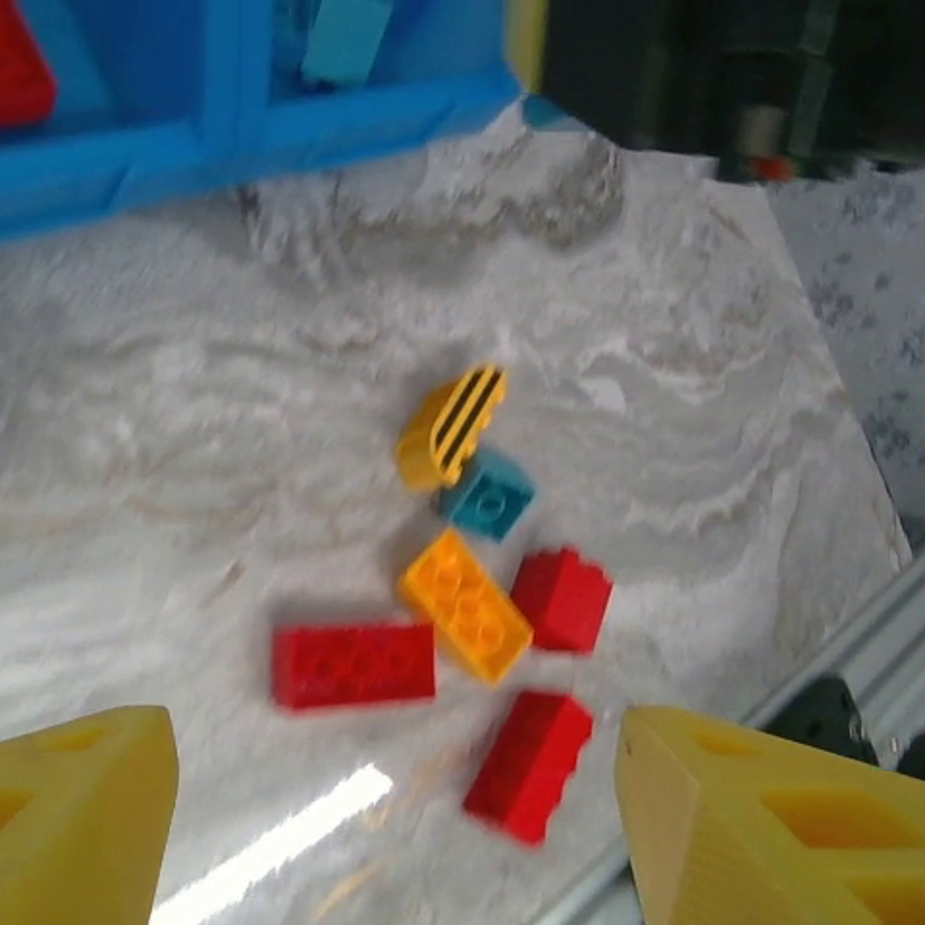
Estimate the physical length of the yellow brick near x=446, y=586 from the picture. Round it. about 6 cm
